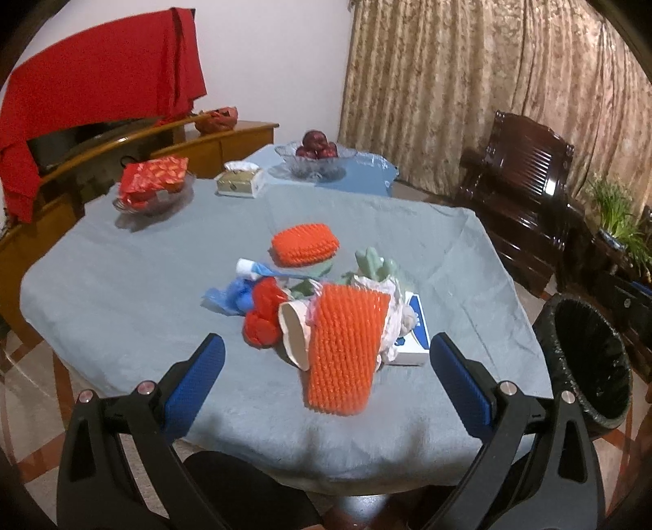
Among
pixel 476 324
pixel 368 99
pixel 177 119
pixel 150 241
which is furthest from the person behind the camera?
pixel 368 99

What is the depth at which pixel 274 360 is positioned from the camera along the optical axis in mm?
290

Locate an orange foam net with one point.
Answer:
(344, 347)

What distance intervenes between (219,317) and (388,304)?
23.4 cm

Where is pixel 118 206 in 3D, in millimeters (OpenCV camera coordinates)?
(-526, -153, 449)

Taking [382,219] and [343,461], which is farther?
[382,219]

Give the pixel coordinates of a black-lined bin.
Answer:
(587, 358)

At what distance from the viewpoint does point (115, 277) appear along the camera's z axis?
1.196 ft

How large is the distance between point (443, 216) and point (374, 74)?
2.226 m

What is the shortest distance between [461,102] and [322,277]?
2.217m

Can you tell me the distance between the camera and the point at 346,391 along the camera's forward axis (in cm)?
23.5

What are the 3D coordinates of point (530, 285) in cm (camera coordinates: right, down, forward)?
(124.5, 11.0, 117.4)

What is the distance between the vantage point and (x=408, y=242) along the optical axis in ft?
1.676

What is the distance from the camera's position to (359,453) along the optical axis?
20.7 centimetres

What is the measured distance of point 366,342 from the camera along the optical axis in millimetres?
238

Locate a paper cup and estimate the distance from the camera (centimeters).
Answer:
(294, 334), 26.5 centimeters

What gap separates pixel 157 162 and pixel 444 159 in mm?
2228

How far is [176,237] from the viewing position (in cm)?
48.1

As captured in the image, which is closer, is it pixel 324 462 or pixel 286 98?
pixel 324 462

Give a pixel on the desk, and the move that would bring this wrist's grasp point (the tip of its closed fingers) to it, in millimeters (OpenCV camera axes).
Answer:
(122,286), offset (-385, -1, 221)

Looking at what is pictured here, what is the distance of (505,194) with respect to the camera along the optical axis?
1486mm
